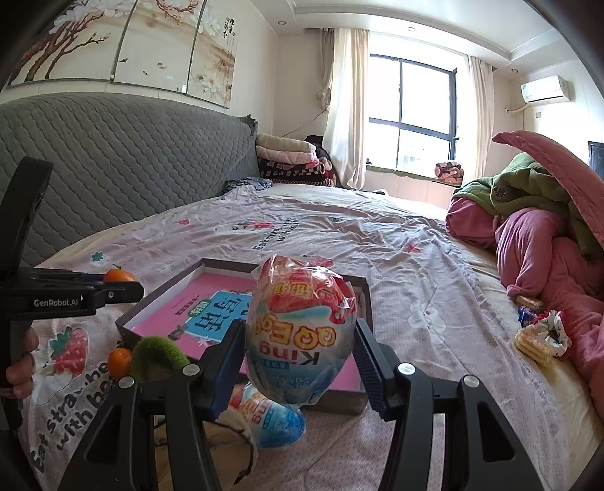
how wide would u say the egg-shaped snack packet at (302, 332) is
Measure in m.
0.051 m
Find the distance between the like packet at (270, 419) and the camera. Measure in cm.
13.1 cm
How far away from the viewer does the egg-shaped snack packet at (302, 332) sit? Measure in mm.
89 mm
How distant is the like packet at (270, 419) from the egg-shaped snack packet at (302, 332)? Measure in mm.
91 mm
